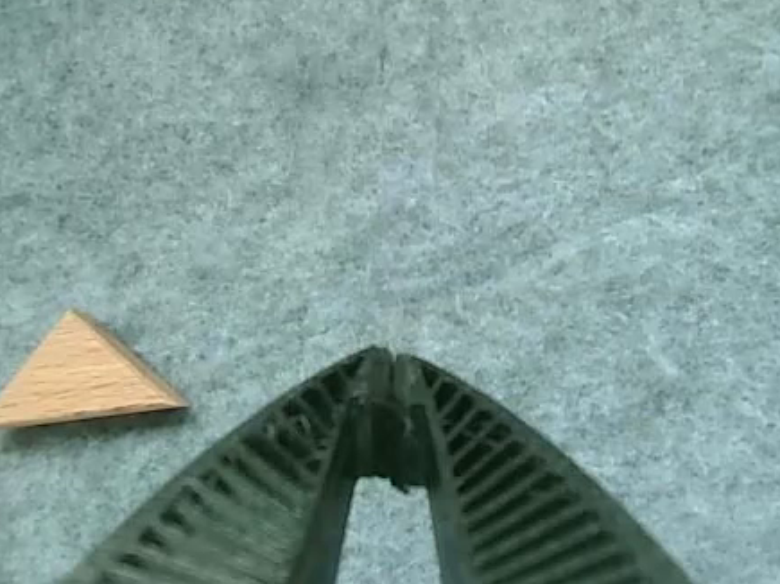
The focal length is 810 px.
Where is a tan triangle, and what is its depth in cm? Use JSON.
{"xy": [79, 375], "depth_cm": 17.9}
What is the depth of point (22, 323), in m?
0.195
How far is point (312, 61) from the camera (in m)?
0.201
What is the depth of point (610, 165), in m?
0.185
